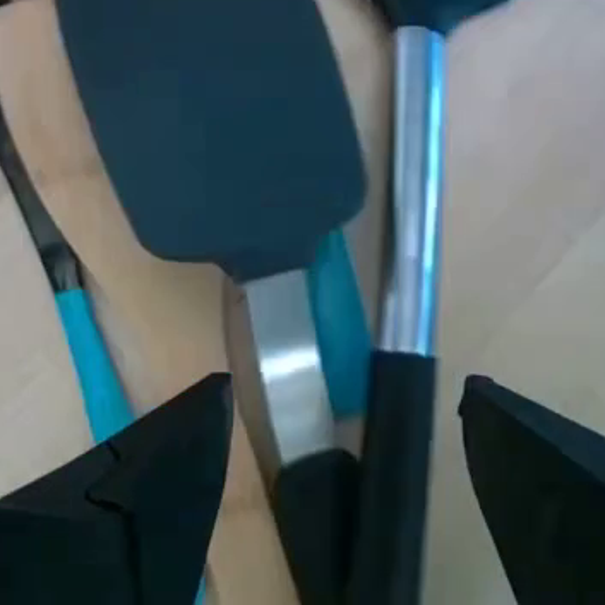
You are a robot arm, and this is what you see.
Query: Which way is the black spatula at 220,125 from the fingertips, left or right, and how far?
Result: 0.03 meters to the left.
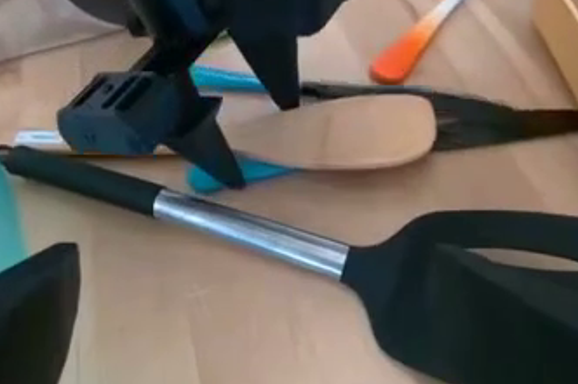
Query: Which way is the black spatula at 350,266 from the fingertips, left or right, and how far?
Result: 0.06 meters to the right.
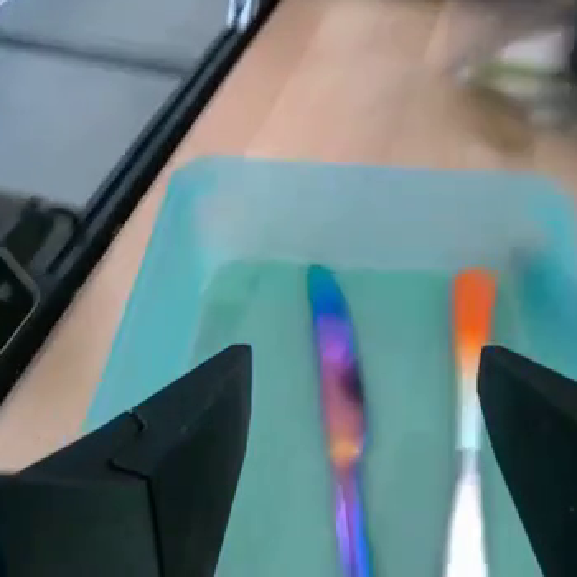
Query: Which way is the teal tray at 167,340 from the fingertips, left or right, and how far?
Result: 0.08 meters to the left.
